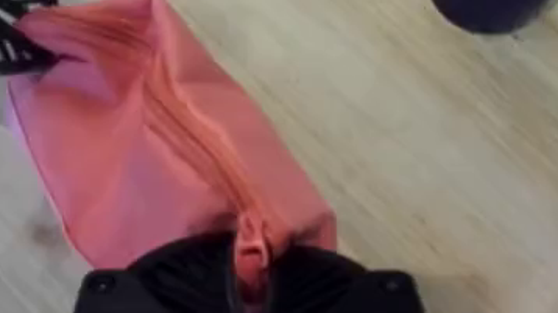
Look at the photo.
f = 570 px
So is the point at (510, 184) further from the camera than 16 cm, would you say? Return a boolean. True
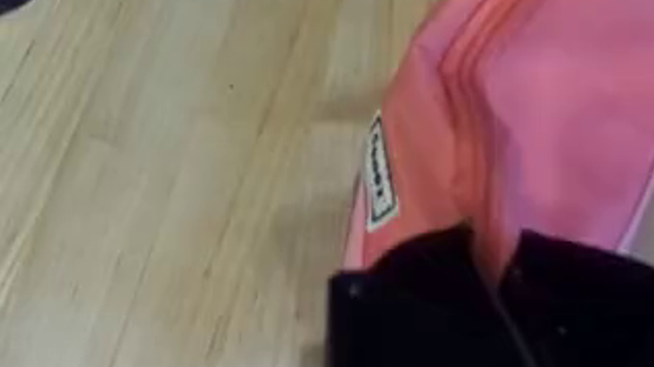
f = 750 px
So is the point at (75, 217) further from the camera than 69 cm, would you say? Return a boolean. False
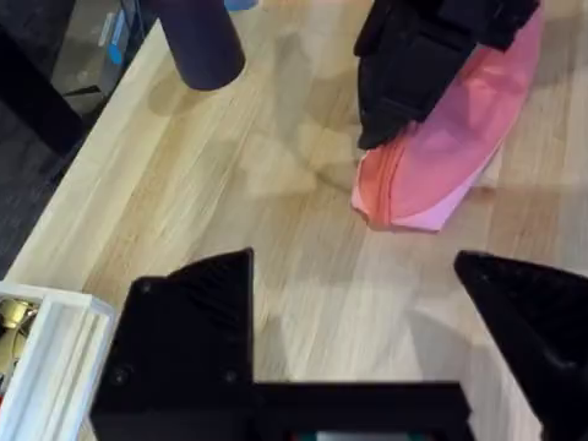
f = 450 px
So is the point at (358, 22) further from the camera than 90 cm, would you say? Return a boolean. False
